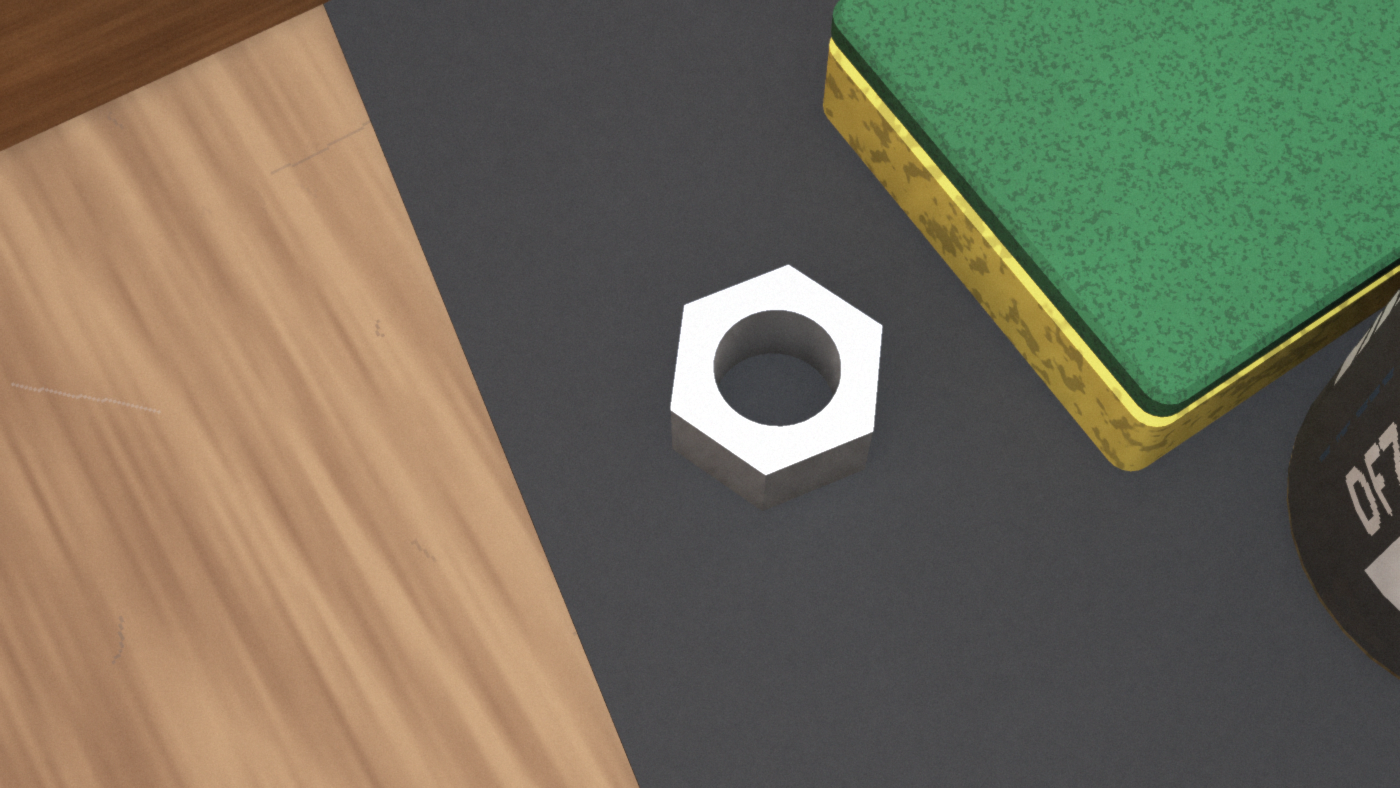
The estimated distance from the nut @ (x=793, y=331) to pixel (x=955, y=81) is 39 mm.
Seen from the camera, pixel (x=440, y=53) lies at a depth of 274 mm.
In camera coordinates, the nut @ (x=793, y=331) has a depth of 247 mm.
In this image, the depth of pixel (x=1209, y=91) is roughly 241 mm.
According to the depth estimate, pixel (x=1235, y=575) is 241 mm from the camera.
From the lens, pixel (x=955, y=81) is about 242 mm away.
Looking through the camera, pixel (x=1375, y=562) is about 218 mm away.
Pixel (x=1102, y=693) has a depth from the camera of 235 mm.
